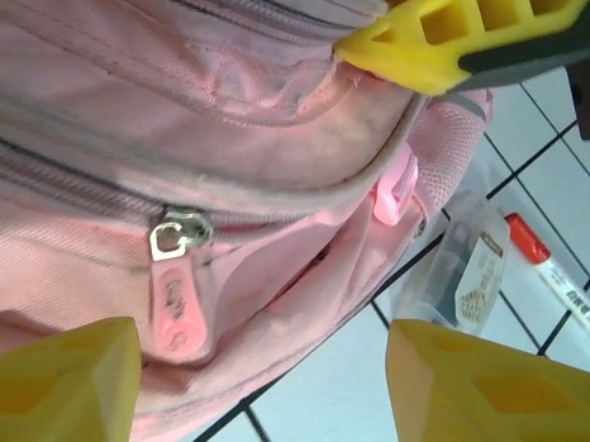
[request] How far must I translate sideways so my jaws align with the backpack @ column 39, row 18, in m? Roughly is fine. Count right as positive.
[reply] -0.05
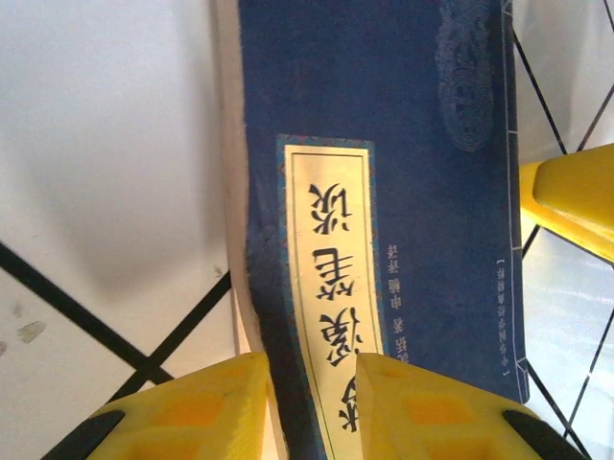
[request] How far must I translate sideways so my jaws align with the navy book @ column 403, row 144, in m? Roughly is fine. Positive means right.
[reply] 0.03
